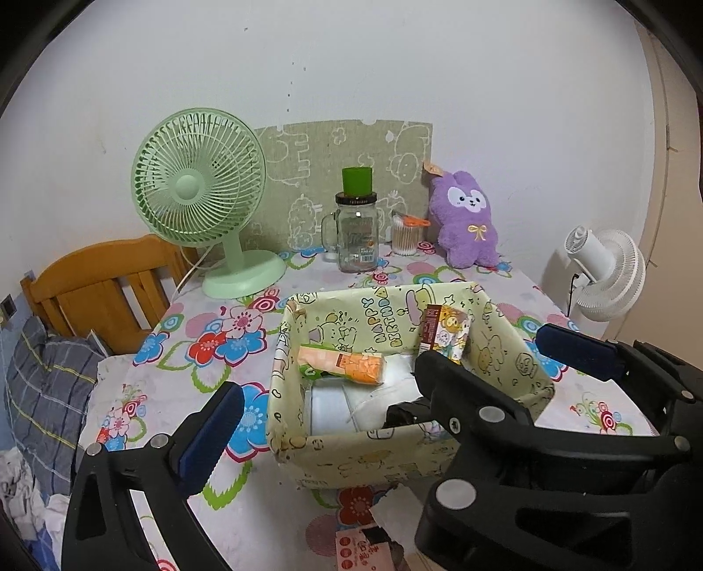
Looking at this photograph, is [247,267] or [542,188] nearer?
[247,267]

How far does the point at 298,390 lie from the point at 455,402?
0.500 feet

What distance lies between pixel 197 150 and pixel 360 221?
0.277m

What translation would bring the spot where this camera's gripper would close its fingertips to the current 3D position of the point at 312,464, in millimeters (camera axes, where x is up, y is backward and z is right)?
(-56, -6, -24)

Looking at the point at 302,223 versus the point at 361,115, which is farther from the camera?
the point at 302,223

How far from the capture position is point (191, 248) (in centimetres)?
53.6

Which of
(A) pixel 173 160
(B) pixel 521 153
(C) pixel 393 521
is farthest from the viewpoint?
(B) pixel 521 153

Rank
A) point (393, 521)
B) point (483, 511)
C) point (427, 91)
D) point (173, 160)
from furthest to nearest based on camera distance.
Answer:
point (427, 91) > point (173, 160) > point (393, 521) > point (483, 511)

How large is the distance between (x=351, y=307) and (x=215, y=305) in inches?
11.23

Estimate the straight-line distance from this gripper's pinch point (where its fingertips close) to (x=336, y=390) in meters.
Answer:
0.144

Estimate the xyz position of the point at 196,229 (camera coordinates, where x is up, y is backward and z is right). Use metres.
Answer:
(0.111, -0.328, -0.225)

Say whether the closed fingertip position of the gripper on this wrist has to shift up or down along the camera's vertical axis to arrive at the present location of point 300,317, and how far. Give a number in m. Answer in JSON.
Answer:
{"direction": "up", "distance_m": 0.025}

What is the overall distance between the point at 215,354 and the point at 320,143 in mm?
437

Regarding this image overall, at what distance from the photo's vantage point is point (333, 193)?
53.8 centimetres

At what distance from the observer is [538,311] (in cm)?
37.2

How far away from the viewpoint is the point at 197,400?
0.854 feet

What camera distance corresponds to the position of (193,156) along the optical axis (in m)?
0.264

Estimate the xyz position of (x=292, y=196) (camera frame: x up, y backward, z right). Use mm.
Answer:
(234, -530, -131)

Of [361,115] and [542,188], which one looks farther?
[542,188]

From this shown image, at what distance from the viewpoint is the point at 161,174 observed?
0.869 ft

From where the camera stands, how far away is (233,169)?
0.980 feet

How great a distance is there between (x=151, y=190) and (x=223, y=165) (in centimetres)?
12.0

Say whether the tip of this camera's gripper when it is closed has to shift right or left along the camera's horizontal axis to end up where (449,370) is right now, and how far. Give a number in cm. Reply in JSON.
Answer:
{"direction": "right", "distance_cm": 3.1}

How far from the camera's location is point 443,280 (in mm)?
458

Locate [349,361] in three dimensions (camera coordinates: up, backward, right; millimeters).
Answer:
(-43, -209, -4)

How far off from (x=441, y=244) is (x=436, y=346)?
0.329m

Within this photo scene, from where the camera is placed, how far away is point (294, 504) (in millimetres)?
176
